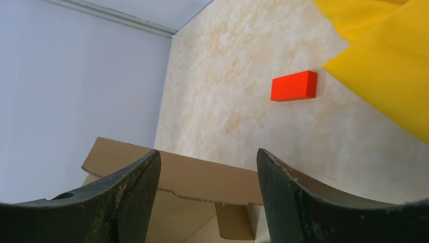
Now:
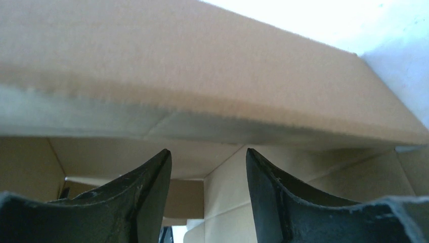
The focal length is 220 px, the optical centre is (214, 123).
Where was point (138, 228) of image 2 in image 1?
on the gripper
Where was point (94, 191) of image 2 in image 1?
on the gripper
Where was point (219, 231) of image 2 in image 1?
out of view
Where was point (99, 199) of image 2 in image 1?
on the gripper
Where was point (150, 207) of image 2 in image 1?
on the gripper
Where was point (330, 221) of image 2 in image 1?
on the gripper
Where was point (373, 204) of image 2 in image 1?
on the gripper
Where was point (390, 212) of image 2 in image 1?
on the gripper
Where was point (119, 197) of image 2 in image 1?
on the gripper
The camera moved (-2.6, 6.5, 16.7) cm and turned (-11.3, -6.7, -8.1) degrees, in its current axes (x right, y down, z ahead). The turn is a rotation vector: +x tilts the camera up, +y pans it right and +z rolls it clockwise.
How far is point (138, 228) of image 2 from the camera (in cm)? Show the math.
Match in image 1: it moves with the camera, so can't triangulate
Estimated depth ~ 8.1 cm
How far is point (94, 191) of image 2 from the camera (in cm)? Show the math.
Match in image 1: it moves with the camera, so can't triangulate
Estimated depth ~ 7.8 cm
